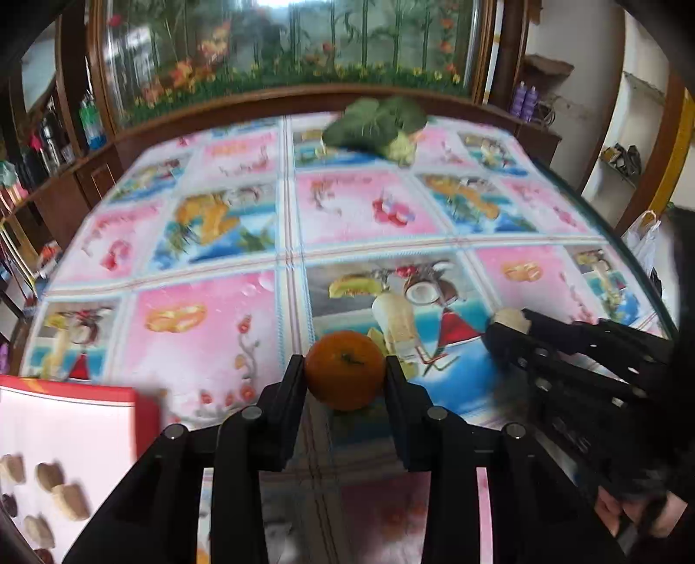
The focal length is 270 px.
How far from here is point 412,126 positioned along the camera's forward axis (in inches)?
12.64

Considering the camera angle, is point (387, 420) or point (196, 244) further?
point (196, 244)

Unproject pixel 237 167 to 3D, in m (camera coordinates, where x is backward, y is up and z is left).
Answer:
(-0.308, 0.168, 0.142)

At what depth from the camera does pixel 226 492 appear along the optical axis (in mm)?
44

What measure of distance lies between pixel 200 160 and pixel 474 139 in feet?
1.55

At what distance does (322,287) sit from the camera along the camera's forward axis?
18.5 cm

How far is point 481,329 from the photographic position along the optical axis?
0.546 ft

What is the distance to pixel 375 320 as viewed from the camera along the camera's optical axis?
16.9cm

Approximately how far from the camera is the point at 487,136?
0.41 m

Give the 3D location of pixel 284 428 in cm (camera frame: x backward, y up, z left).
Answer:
(-7.4, -4.2, 1.9)

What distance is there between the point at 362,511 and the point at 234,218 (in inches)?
9.86

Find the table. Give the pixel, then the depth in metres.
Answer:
(216, 339), 0.156 metres

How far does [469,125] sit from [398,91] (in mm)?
740

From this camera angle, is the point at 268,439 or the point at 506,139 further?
the point at 506,139

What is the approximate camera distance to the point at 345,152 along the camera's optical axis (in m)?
0.34

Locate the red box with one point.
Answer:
(78, 434)

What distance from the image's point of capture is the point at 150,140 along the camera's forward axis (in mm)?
805

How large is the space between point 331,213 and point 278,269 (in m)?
0.08

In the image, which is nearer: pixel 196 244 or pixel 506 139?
pixel 196 244
